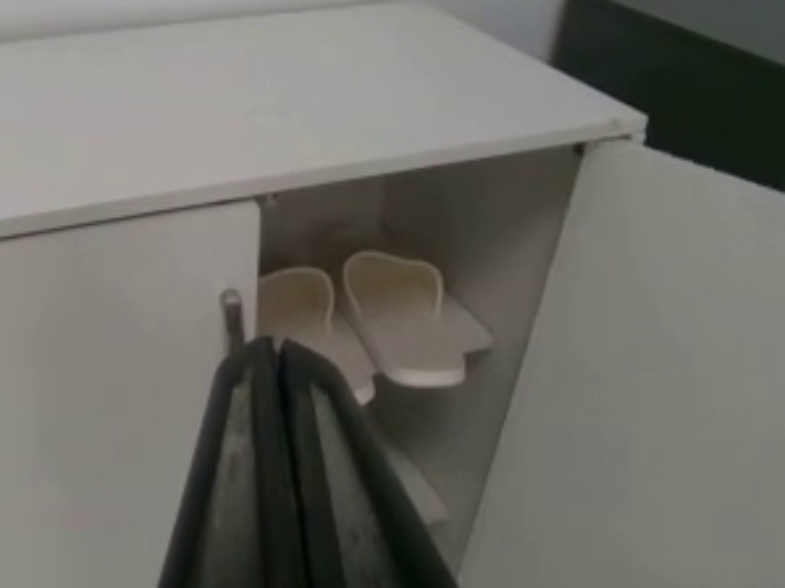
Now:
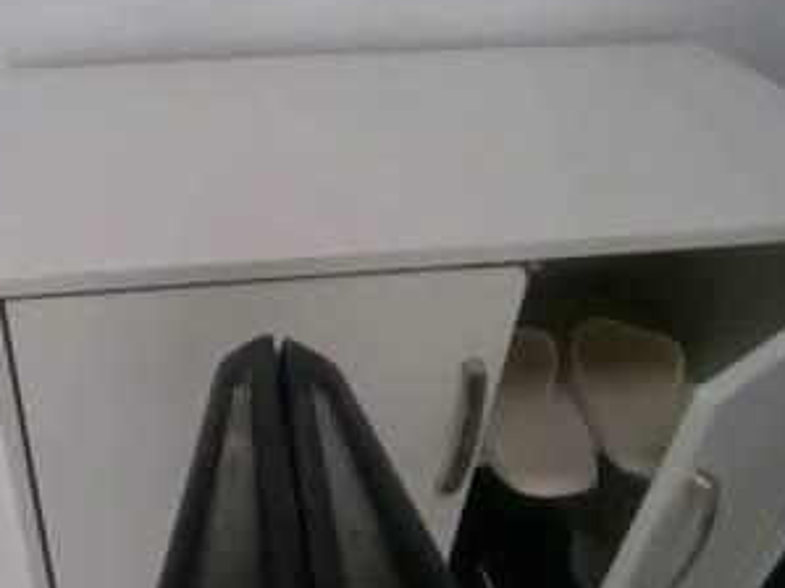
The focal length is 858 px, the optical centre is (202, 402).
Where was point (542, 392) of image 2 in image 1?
[321, 322]
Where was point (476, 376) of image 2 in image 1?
[233, 306]
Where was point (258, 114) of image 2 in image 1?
[18, 92]
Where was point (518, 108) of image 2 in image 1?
[257, 68]
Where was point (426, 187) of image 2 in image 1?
[170, 141]
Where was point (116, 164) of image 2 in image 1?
out of view
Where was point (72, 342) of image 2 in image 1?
out of view
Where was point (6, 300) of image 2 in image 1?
out of view
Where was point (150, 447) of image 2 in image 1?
out of view
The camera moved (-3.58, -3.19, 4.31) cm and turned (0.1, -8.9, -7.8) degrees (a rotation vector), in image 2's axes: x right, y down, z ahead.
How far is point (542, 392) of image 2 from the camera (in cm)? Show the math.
Match in image 1: (321, 322)
Lens distortion: small
With the camera's turn undone = (321, 322) rotated by (-0.1, 8.9, 7.8) degrees = (471, 347)
Shift in x = 471 - 542 = -71 px
Pixels from centre = 471 - 202 = 269 px
Depth = (focal length * move right - pixels from centre * move ahead) / shift = (858 * (-3.58) - 269 * 4.31) / (-71) = (-3071.64 - 1159.39) / (-71) = -4231.03 / (-71) = 59.6 cm
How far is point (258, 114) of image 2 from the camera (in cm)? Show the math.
Match in image 1: (18, 92)
Lens distortion: small
With the camera's turn undone = (18, 92) rotated by (-0.1, 8.9, 7.8) degrees = (196, 86)
Shift in x = 196 - 258 = -62 px
Pixels from centre = 196 - 202 = -6 px
Depth = (focal length * move right - pixels from centre * move ahead) / shift = (858 * (-3.58) - (-6) * 4.31) / (-62) = (-3071.64 - (-25.86)) / (-62) = -3045.78 / (-62) = 49.1 cm
